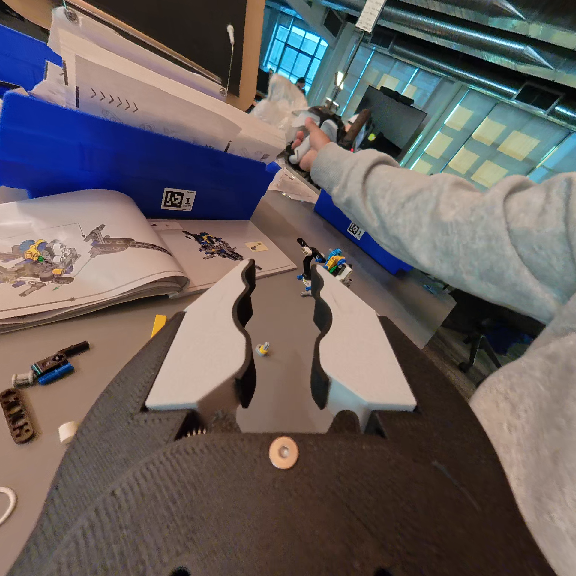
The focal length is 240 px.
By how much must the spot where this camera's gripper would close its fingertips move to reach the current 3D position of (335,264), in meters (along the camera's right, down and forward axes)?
(0.066, -0.019, 0.186)

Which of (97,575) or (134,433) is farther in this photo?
(134,433)

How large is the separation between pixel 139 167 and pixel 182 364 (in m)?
0.26

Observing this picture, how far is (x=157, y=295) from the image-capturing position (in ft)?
0.74

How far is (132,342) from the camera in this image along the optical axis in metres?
0.18

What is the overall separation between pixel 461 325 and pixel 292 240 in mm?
2125

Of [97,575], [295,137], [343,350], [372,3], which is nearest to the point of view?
[97,575]

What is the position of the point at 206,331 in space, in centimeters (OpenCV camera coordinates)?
(-2.9, 1.5, 8.5)

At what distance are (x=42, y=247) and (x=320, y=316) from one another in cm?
23.2

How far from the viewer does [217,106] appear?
0.883ft

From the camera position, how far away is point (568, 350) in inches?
7.70

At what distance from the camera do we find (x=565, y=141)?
469.8cm

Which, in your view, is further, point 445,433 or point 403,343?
point 403,343

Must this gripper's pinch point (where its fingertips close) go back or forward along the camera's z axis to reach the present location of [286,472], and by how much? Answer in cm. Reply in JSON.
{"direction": "back", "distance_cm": 10.5}

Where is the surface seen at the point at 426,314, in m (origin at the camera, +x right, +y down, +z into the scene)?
(0.272, 0.051, 0.473)

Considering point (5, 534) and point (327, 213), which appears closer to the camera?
point (5, 534)

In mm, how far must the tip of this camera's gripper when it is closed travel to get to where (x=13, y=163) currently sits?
240

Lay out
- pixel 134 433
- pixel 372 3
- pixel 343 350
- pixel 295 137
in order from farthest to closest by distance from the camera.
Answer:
pixel 372 3
pixel 295 137
pixel 343 350
pixel 134 433

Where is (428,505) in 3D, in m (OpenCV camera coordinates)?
(0.025, 0.039, 0.043)

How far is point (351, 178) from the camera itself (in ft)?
1.34

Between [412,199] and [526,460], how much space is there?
31.8 centimetres

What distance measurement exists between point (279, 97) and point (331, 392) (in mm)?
728

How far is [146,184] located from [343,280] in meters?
0.27

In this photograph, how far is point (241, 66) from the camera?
0.42 metres

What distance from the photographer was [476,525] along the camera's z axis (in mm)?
41

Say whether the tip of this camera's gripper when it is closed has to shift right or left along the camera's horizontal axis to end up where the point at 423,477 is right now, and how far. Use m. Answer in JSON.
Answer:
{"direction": "right", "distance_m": 0.026}

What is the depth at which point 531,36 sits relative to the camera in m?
3.23
